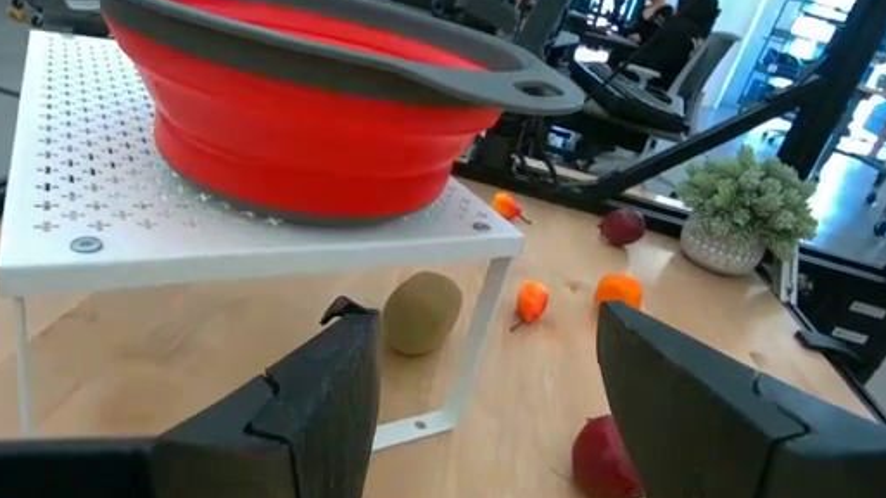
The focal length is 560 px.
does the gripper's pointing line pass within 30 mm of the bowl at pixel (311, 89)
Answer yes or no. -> No.
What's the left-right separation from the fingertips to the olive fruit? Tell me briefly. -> Close to 19 mm left.
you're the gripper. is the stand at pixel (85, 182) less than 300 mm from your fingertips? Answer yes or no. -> Yes.
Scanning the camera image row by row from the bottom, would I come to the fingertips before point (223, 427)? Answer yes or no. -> No.
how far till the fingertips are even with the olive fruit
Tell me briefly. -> I'd say 241 mm.
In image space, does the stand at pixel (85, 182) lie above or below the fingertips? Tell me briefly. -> In the photo, the stand at pixel (85, 182) is above the fingertips.
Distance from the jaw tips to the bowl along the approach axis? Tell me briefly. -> 86 mm more.
